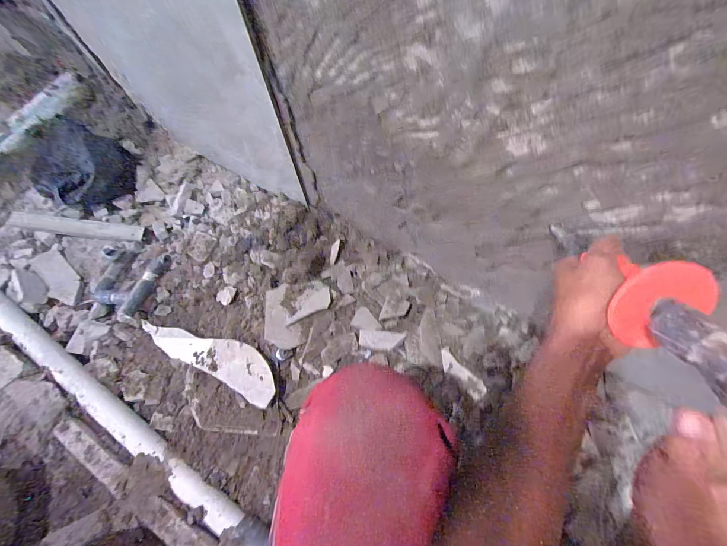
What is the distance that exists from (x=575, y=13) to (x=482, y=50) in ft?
0.244

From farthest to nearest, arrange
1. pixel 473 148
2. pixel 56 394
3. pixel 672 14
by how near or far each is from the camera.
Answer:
pixel 56 394 > pixel 473 148 > pixel 672 14

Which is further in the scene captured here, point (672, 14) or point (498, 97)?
point (498, 97)

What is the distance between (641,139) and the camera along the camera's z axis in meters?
0.287

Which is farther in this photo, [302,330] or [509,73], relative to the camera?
[302,330]

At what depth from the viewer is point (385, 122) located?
44.3cm

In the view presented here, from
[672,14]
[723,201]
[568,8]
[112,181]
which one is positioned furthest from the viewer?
[112,181]

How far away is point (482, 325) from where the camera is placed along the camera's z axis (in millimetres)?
699

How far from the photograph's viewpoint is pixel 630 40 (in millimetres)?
238

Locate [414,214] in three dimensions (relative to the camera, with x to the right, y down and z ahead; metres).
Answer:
(0.090, -0.102, 0.577)

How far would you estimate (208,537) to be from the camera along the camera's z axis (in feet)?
1.823

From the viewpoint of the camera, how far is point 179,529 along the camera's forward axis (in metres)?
0.559

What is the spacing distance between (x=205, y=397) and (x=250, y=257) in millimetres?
292

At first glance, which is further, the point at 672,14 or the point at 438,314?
the point at 438,314

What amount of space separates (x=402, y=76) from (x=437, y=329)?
0.468 m

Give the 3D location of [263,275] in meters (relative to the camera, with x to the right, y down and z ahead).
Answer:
(-0.212, 0.004, 0.699)

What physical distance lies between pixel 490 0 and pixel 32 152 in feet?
3.771

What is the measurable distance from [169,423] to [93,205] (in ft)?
2.028

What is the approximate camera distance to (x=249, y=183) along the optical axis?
883 mm

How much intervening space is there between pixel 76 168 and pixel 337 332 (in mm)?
832

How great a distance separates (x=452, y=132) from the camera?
39.2cm

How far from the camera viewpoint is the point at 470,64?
0.315 metres

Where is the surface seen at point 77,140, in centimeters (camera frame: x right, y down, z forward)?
(-75.8, -35.2, 87.7)
